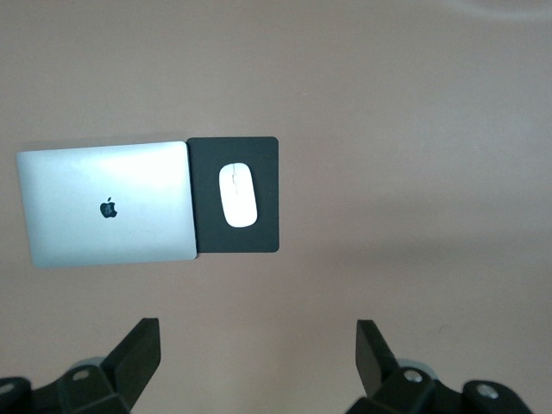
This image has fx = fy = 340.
Judging by the image, how wide do you think the mouse is?

5.9 centimetres.

What's the end-to-end length of the mouse?

11.4 centimetres.

